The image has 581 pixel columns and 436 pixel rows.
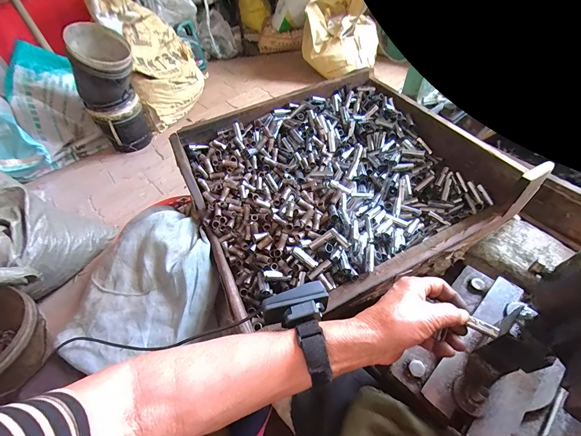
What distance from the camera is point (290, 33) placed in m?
2.053

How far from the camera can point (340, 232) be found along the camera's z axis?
0.401 metres

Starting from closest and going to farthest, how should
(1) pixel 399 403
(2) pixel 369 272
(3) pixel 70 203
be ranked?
(1) pixel 399 403 < (2) pixel 369 272 < (3) pixel 70 203

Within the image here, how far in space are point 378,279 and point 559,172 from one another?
52.1 cm

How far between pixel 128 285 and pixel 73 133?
1.413 m

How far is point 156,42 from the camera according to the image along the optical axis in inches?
60.18

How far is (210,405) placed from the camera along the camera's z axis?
0.230 metres

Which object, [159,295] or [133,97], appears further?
[133,97]

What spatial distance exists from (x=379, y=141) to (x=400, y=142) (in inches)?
1.49

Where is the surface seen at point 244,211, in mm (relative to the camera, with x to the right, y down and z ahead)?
(-73, -11, 444)

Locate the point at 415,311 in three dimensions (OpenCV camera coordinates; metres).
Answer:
(0.124, 0.092, 0.274)

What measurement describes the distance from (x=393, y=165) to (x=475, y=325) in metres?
0.286

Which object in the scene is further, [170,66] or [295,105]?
[170,66]

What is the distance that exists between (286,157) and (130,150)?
1218 millimetres

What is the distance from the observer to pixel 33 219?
0.769m

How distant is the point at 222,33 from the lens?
83.92 inches

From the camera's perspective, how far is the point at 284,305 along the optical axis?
0.933 ft

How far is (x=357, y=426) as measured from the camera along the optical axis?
0.304m

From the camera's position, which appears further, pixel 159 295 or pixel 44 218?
pixel 44 218

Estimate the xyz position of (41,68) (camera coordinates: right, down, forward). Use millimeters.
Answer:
(-980, -590, 1092)

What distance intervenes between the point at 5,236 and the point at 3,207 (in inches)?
3.96

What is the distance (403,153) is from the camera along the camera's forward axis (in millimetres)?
490

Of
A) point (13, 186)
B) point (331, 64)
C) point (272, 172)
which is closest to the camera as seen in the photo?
point (272, 172)
